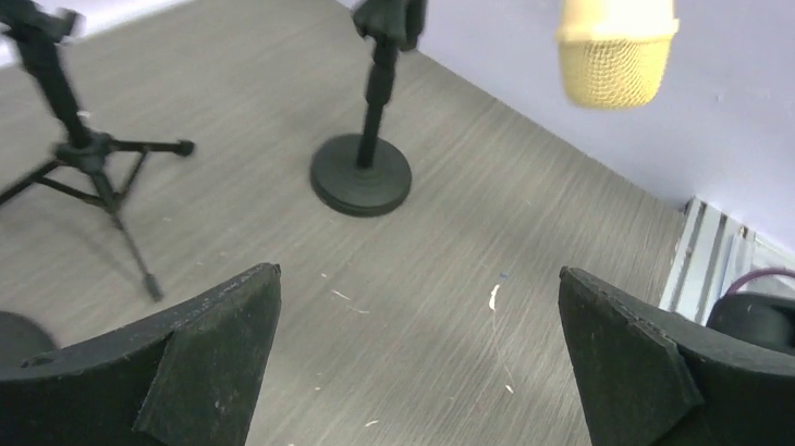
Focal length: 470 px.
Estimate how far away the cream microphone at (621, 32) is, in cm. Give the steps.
Actual span ≈ 4.7 cm
Opposite edges: (558, 32), (675, 32)
Apparent span = 675 − 558 = 117 px
Depth = focal length × actual span / apparent span = 470 × 4.7 / 117 = 18.9 cm
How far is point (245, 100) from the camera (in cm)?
54.1
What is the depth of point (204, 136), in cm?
49.6
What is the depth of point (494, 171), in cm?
57.1
